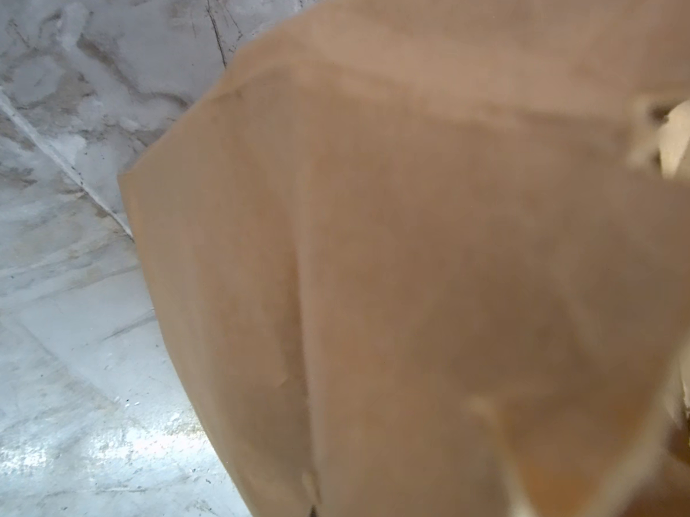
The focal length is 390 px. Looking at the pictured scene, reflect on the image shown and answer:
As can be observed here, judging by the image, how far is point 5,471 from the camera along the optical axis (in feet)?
0.822

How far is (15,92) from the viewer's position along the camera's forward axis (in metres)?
0.245

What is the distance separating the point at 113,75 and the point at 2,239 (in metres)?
0.119

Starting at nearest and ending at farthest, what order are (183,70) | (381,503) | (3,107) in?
1. (381,503)
2. (3,107)
3. (183,70)

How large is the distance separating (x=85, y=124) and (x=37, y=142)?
0.094ft

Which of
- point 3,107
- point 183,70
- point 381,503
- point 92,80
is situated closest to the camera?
point 381,503

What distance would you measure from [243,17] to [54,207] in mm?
188

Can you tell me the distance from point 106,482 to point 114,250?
149 mm

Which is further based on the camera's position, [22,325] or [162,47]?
[162,47]

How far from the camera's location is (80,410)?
0.879 feet

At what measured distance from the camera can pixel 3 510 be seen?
0.823 feet

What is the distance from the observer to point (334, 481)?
0.078m

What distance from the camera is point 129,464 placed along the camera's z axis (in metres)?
0.283

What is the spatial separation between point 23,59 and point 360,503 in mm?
306

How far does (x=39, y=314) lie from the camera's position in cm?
25.5

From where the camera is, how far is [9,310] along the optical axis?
0.814 ft

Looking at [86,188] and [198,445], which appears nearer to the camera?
[86,188]

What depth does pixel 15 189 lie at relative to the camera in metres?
0.247

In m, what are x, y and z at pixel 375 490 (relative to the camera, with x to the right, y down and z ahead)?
(0.006, 0.042, 0.075)

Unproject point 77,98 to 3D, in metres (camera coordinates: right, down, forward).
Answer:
(-0.172, -0.097, 0.259)

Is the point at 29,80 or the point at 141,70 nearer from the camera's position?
the point at 29,80

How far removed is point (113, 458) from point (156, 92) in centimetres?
24.1

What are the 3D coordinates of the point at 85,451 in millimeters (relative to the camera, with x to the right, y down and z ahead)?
(-173, 121, 270)
